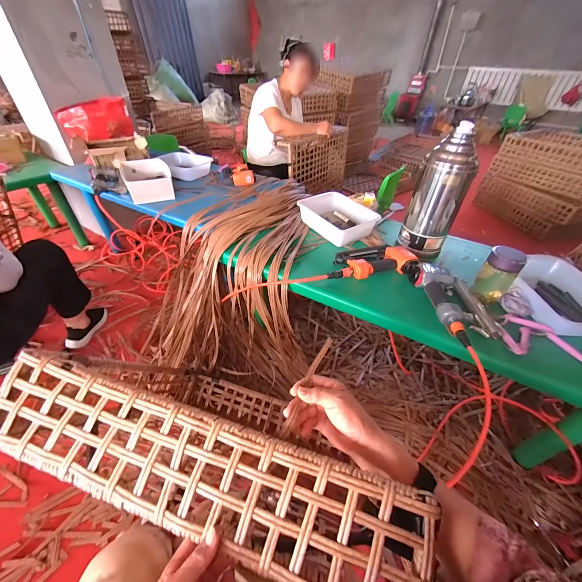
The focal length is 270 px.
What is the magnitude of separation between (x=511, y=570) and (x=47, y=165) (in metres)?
2.206

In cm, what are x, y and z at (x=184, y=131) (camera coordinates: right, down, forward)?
(-95.6, -142.9, 241.2)

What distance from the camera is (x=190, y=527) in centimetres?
32.3

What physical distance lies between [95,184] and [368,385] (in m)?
1.426

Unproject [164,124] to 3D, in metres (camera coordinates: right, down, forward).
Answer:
(-1.055, -1.387, 2.234)

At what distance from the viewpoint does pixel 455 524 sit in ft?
1.037

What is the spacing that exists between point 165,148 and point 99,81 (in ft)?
1.853

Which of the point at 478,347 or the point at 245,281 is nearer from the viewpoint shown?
the point at 478,347

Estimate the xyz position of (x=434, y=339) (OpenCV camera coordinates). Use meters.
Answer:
(0.358, 0.121, 0.670)

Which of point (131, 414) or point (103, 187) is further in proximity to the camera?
point (103, 187)

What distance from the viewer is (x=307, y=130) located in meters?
1.597

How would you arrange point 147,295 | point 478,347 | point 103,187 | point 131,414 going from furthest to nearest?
point 147,295
point 103,187
point 478,347
point 131,414

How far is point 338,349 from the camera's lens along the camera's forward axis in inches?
47.44

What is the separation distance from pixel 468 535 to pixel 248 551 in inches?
9.95

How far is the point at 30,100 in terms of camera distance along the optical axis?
4.577 ft

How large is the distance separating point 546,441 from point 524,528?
26.5cm

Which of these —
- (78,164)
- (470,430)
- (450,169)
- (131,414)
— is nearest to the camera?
(131,414)

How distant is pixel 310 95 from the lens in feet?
7.586

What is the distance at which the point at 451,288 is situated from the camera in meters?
0.789

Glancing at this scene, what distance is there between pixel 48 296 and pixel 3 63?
4.331 feet

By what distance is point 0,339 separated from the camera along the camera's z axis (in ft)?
2.700

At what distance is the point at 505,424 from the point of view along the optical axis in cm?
100.2

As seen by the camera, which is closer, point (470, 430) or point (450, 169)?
point (450, 169)
